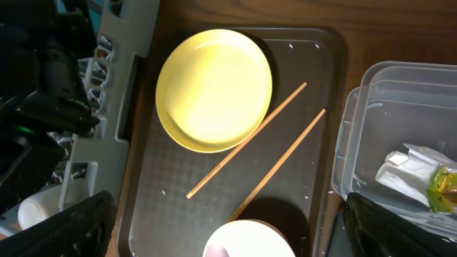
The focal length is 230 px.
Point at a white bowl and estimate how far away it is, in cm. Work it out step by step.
Location: (245, 238)
Endpoints: (209, 238), (284, 238)
Size in pixels = 284 - 209 = 75 px
Physical size: about 9.2 cm
Distance = focal length * physical size / size in pixels = 230 * 9.2 / 75 = 28.2 cm
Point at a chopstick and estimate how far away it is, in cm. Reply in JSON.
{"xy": [219, 166], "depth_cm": 34.3}
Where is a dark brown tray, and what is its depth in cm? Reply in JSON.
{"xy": [168, 222], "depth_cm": 36.4}
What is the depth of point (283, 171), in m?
0.314
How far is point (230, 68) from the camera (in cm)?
35.1
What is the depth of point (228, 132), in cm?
34.4
